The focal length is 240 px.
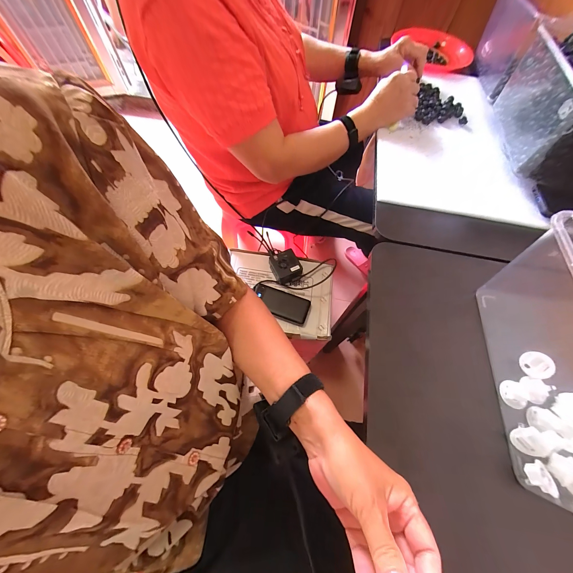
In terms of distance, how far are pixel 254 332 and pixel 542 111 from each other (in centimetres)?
63.3

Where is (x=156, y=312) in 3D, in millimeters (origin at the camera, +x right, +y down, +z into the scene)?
(-107, 22, 199)

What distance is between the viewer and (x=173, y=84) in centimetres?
39.1

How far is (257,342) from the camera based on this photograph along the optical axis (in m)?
0.298

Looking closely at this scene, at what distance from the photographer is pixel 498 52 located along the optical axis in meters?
0.731

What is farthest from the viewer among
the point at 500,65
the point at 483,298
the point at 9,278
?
the point at 500,65

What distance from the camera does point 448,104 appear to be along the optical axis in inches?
22.96

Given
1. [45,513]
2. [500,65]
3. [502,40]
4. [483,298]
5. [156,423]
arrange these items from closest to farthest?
1. [45,513]
2. [156,423]
3. [483,298]
4. [500,65]
5. [502,40]

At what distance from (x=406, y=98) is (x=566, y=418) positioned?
2.036ft

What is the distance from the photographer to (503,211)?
56.2 centimetres

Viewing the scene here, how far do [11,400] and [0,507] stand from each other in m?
0.061

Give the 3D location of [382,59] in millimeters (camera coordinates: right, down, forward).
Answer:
(251, -593, 632)

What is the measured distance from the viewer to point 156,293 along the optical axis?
189 millimetres

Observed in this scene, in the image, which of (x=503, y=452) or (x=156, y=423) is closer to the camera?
(x=156, y=423)

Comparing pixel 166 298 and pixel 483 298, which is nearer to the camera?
pixel 166 298

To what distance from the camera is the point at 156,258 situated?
0.663 ft

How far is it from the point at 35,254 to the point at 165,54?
393 mm

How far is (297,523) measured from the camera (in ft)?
1.078

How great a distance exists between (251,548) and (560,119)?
79.5cm

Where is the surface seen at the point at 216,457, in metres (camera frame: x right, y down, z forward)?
(-0.081, 0.199, 0.280)

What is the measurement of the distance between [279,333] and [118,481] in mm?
200

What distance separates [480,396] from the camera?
0.313 meters

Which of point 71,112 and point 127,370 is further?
point 127,370
